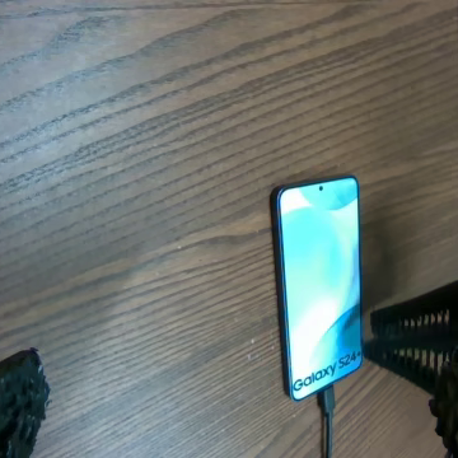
The left-right offset of the phone seen at (314, 205) with respect to the end effector is 45 millimetres right.
The approach-axis offset between the TCP and the phone seen at (314, 205) is 190 millimetres.
